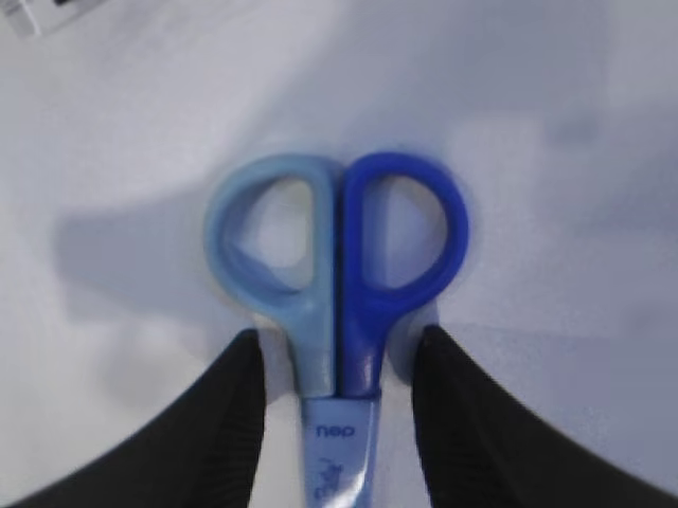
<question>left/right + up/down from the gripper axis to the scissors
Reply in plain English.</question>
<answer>Approximately 0.0 centimetres right and 1.0 centimetres up.</answer>
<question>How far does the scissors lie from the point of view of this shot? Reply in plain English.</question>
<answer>Close to 11.2 centimetres.</answer>
